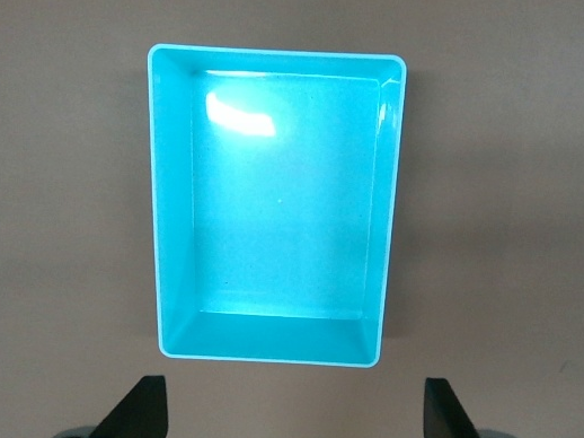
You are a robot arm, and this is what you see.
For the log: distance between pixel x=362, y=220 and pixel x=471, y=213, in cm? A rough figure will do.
~14 centimetres
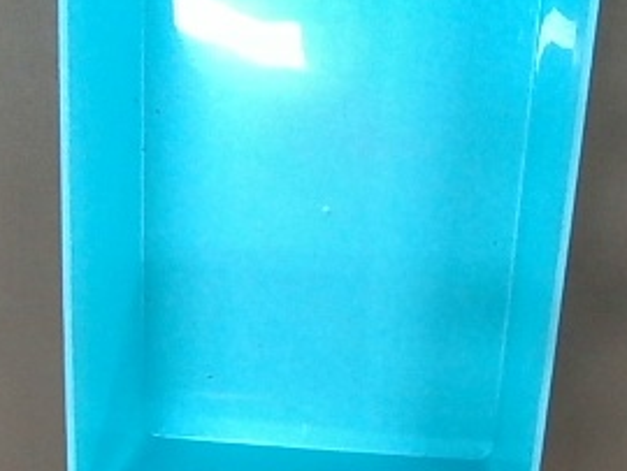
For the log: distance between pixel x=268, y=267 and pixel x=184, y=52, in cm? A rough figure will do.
~13 centimetres
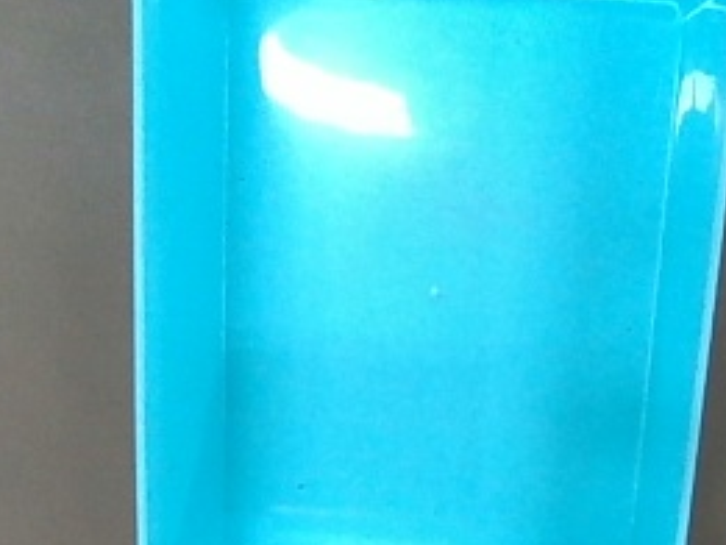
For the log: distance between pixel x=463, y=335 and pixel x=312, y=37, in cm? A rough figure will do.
~16 centimetres
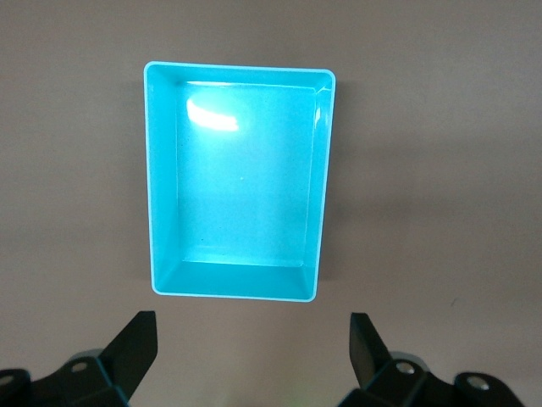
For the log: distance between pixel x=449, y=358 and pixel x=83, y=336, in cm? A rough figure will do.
~70 centimetres
